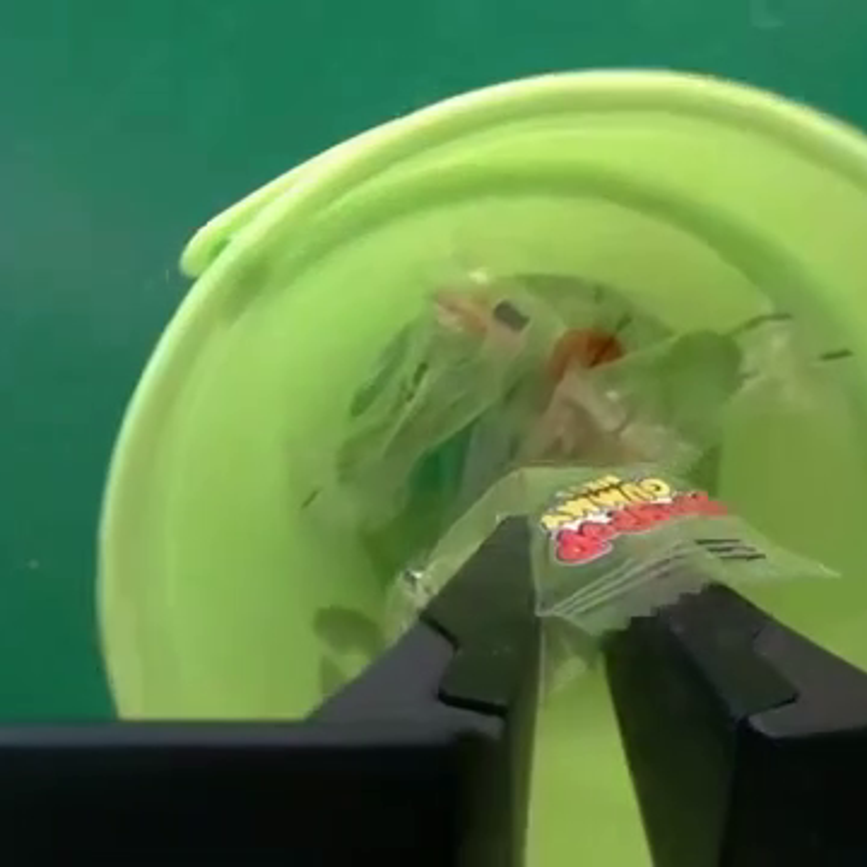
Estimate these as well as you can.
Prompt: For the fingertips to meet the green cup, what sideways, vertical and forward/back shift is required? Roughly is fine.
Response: right by 2 cm, up by 5 cm, forward by 5 cm

